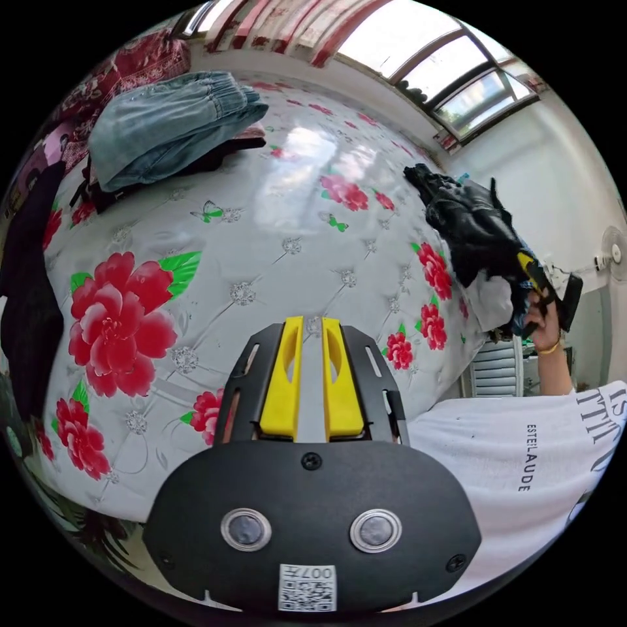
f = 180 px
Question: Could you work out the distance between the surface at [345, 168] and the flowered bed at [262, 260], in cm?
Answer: Roughly 44.0 centimeters.

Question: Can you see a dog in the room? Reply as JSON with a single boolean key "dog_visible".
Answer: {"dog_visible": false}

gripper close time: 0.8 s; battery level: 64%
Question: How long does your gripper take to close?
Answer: 0.8 s

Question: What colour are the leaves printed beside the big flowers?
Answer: The leaves are green.

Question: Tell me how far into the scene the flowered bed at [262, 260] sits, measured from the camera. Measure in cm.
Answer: Roughly 26.5 centimeters.

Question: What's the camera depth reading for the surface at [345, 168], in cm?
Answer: Roughly 44.2 centimeters.

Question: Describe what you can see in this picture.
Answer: A gripper with yellow fingers is held over a shiny flower-patterned surface with folded clothes on one side and a dark pile on the other, while a person in a white shirt reaches in from the right near a window.

